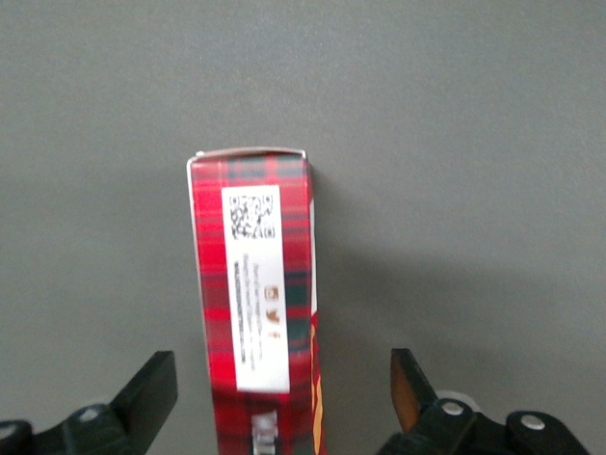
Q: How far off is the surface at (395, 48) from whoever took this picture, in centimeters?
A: 20.9
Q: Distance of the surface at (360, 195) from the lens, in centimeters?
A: 22.2
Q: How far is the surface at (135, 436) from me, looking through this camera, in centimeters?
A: 11.4
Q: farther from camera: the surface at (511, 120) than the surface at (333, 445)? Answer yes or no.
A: No
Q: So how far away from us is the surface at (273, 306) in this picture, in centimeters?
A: 13.2
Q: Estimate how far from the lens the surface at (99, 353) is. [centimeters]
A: 24.9
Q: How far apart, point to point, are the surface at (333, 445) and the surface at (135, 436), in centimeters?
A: 17.2
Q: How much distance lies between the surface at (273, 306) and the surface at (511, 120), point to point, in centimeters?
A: 17.5
